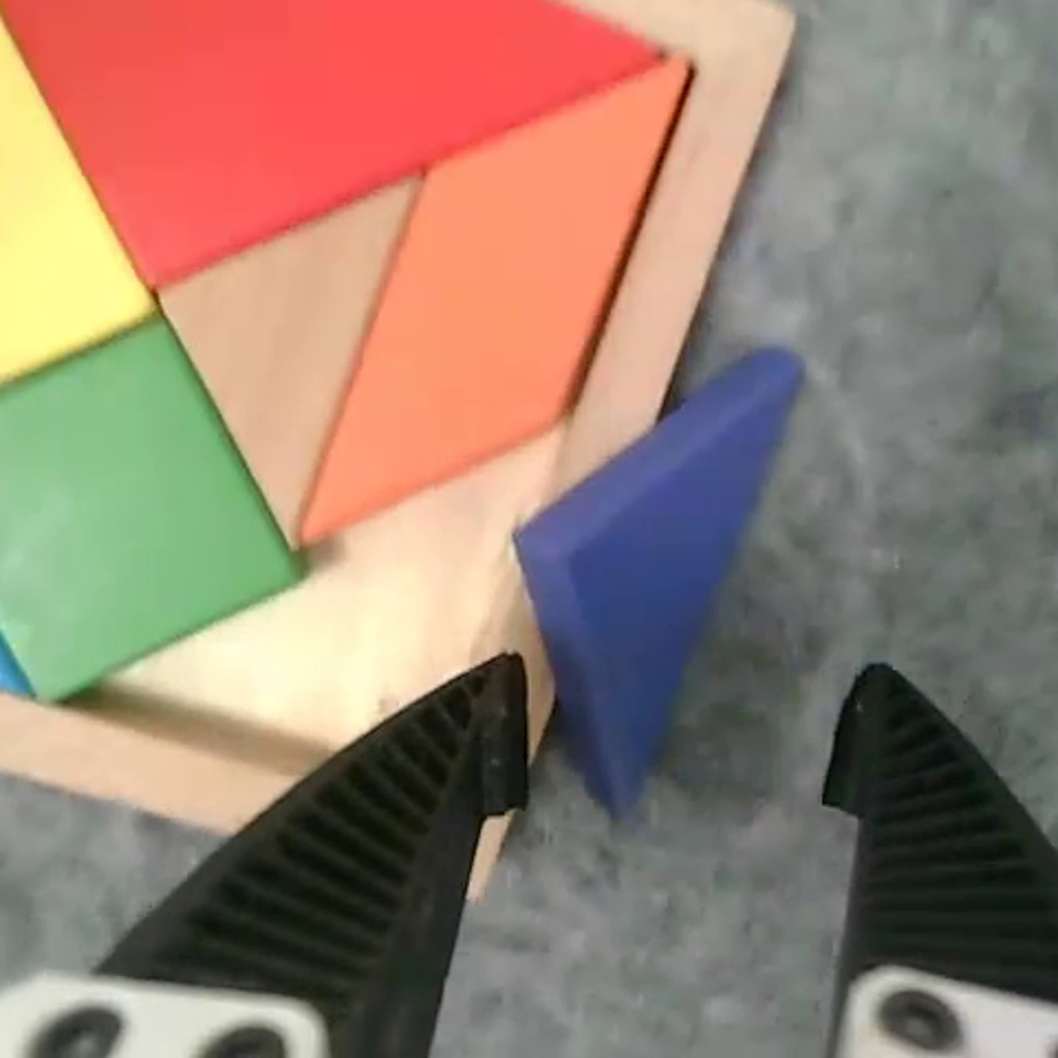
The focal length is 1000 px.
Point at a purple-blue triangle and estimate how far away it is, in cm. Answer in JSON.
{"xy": [627, 560], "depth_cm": 12.8}
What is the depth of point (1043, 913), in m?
0.086
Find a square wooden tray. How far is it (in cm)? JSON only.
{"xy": [415, 596], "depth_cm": 13.8}
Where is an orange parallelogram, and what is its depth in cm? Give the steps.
Location: (510, 258)
Endpoints: (392, 264), (591, 337)
Apparent span = sqrt((591 - 392)**2 + (337 - 264)**2) = 212 px
Physical span ~ 2.7 cm
Depth = focal length * physical span / apparent span = 1000 * 2.7 / 212 = 12.7 cm
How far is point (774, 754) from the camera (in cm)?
15.0
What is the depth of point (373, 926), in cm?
8.6
